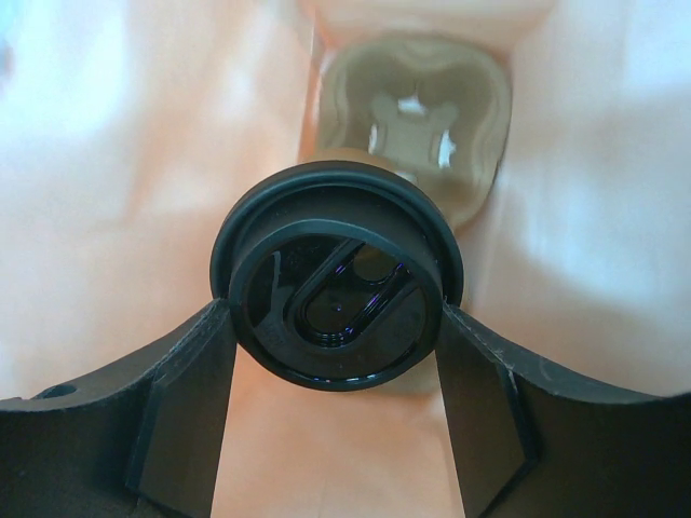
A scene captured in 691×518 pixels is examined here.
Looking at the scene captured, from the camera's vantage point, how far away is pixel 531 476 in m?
0.07

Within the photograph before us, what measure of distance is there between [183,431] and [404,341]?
74 mm

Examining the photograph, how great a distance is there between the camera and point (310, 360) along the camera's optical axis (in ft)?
0.47

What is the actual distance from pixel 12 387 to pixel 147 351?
0.23 metres

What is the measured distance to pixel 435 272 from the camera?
133 millimetres

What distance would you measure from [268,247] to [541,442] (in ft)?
0.28

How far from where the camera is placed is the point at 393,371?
14.7 centimetres

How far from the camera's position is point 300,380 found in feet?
0.49

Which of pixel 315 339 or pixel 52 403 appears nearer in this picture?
pixel 52 403

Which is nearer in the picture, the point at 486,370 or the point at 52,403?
the point at 52,403

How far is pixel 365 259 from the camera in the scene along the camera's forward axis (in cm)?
13.2

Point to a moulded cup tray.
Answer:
(416,119)

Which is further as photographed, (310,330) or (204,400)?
(310,330)

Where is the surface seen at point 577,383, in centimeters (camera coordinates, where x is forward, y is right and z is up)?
(7.9, 4.3, -2.3)

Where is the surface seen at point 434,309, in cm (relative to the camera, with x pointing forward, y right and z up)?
(13.5, 2.8, -1.5)

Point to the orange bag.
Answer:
(130, 216)

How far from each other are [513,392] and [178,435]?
0.07 metres

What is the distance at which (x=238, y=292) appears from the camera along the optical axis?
0.13 meters

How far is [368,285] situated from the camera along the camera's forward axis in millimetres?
137

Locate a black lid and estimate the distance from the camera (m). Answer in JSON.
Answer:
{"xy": [337, 286], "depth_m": 0.137}
